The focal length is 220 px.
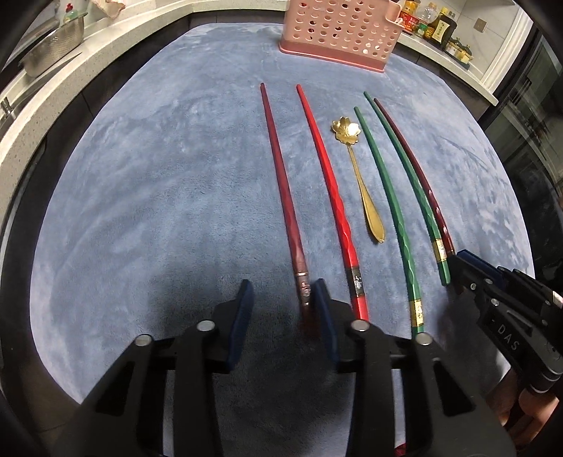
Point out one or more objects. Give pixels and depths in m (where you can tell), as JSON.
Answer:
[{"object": "pink perforated utensil holder", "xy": [339, 31]}, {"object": "metal colander", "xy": [52, 46]}, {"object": "blue-grey mat", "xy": [158, 196], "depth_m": 0.137}, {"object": "bright red chopstick", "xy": [335, 196], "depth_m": 0.150}, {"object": "white countertop", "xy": [46, 91]}, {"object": "gold flower-bowl spoon", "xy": [355, 165], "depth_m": 0.170}]

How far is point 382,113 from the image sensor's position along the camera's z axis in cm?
21.2

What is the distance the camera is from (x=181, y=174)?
146mm

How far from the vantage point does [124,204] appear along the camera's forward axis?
0.131 metres

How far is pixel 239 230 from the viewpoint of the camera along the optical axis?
136 mm

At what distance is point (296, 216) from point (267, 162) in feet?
0.163

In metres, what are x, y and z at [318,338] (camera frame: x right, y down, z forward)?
(0.022, 0.065, 0.115)

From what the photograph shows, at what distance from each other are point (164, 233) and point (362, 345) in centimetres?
12.9

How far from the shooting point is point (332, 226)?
0.145 metres

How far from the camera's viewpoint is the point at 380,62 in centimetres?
25.9

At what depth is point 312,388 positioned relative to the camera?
103mm

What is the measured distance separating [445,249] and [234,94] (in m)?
0.250

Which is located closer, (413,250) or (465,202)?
(413,250)

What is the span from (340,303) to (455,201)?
18.9 cm

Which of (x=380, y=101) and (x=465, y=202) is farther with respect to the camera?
(x=380, y=101)

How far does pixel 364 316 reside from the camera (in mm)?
120

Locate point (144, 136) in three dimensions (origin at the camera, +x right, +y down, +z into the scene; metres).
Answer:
(-0.128, -0.086, 0.158)

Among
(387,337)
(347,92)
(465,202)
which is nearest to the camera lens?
(387,337)
